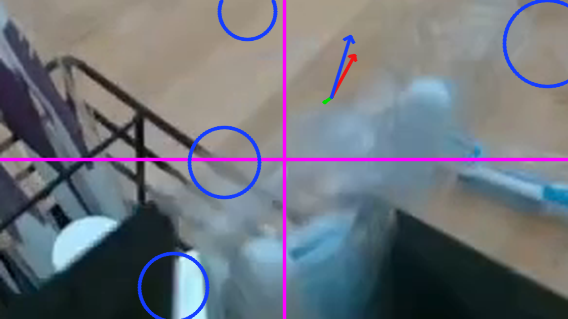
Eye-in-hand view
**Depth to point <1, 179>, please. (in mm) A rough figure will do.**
187 mm

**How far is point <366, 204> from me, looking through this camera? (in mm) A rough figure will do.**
101 mm

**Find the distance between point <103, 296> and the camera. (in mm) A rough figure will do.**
68 mm

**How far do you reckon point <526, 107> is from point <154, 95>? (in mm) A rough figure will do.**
214 mm

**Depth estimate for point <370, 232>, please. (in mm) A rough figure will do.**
96 mm

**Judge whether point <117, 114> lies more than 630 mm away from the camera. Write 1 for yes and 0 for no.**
0

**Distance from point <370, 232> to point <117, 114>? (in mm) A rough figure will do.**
260 mm

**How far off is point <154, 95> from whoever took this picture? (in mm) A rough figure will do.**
343 mm

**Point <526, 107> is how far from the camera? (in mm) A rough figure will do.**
384 mm

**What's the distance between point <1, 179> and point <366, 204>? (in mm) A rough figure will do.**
132 mm

